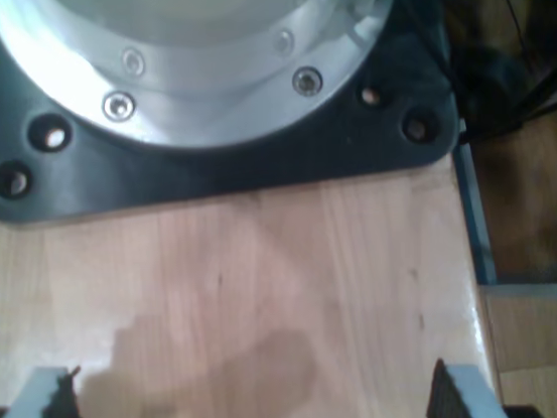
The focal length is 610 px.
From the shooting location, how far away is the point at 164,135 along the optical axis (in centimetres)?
17.3

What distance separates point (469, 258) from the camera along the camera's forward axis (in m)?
0.194

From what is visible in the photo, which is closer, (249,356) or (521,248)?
(249,356)

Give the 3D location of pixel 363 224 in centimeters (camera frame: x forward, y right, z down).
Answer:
(19.1, 2.6, 0.5)

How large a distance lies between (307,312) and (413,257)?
0.037 m

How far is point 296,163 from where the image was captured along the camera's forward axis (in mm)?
187

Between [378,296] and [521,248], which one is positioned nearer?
[378,296]

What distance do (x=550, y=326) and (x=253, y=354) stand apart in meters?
0.936

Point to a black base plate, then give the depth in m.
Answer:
(198, 170), 0.184 m

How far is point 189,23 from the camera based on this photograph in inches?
6.47

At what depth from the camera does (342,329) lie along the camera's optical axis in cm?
18.7

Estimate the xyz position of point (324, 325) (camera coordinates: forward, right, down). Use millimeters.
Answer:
(186, 14, 35)

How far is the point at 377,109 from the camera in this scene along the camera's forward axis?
19.2 cm

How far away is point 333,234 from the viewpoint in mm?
190

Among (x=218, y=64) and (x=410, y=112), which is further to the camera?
(x=410, y=112)

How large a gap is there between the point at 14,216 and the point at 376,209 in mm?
108

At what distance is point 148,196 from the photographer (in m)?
0.182
